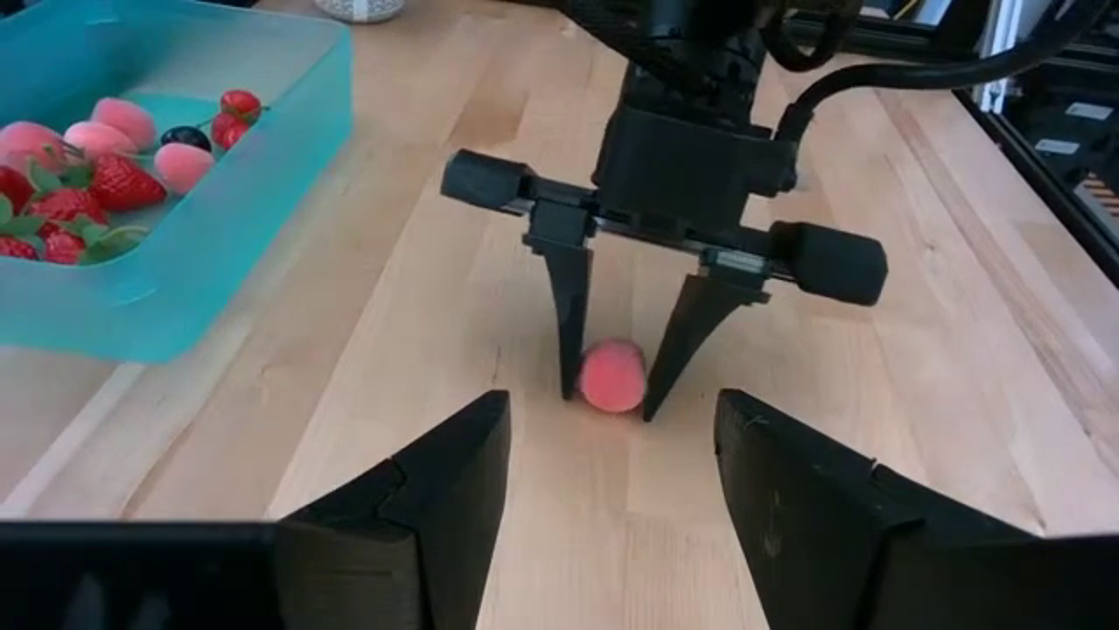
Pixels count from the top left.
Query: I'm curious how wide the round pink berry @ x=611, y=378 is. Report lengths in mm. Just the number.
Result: 29
